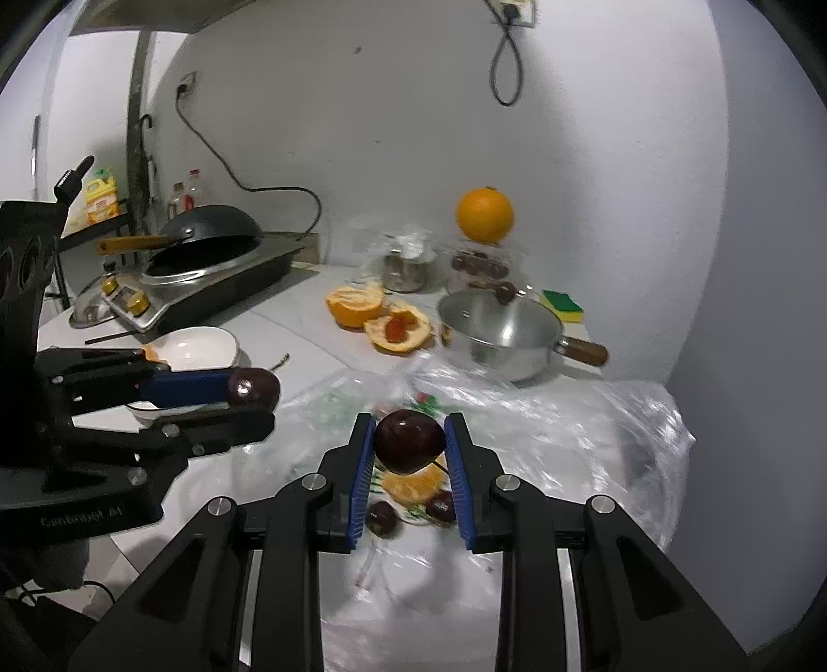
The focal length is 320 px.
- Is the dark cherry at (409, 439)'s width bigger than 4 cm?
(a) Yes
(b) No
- (b)
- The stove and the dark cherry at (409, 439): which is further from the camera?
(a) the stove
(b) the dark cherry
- (a)
